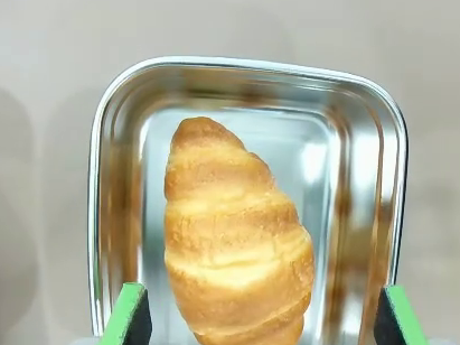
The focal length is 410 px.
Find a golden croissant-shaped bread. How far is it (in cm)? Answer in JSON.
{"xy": [237, 244], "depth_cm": 16.2}
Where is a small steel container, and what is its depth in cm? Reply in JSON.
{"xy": [327, 131], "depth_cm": 20.3}
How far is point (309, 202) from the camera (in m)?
0.210
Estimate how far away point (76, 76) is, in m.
0.188
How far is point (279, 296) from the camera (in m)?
0.168
